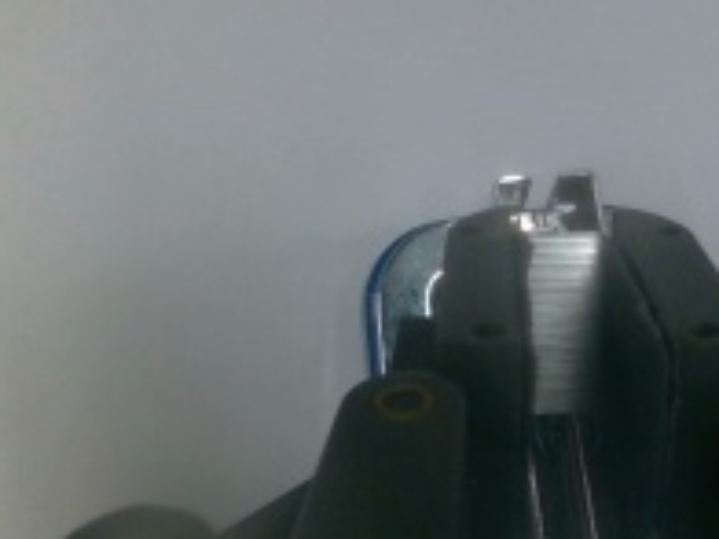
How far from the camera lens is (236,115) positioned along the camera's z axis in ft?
0.537

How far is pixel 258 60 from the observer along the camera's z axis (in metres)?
0.167

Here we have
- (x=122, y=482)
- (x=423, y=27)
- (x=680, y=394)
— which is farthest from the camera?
(x=423, y=27)

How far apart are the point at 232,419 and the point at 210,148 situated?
0.053 meters

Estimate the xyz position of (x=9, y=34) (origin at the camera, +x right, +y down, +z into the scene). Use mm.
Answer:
(-71, -49, 175)

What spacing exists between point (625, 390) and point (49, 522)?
10.3 centimetres

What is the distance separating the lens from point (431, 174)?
155 millimetres

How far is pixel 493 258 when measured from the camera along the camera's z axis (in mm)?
90

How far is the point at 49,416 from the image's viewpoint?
14.9 centimetres

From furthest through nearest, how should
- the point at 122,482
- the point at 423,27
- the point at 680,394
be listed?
the point at 423,27 > the point at 122,482 > the point at 680,394

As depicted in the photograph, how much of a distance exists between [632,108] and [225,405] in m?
0.097

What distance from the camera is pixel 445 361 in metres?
0.076

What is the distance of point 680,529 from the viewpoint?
7.2 centimetres

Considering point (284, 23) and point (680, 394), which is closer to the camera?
point (680, 394)

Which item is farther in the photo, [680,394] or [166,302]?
[166,302]

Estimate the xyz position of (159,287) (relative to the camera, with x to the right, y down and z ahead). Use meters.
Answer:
(-0.036, 0.003, 0.154)

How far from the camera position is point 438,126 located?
6.22 inches

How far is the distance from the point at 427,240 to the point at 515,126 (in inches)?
1.87

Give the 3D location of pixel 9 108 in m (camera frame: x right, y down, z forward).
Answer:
(-0.068, -0.032, 0.170)

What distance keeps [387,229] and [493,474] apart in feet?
0.275

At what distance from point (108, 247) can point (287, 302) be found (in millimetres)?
36

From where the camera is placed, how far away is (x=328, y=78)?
0.164 m

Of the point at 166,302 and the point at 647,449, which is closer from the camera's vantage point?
the point at 647,449
